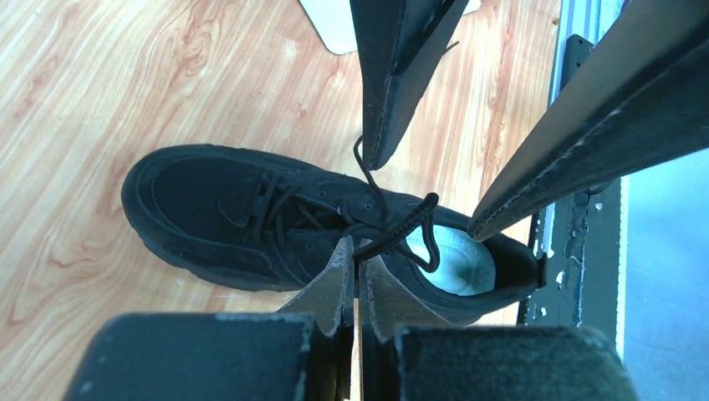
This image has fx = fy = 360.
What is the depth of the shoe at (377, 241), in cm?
22.2
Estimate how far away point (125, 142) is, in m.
0.27
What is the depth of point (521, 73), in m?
0.43
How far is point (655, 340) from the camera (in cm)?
40.1
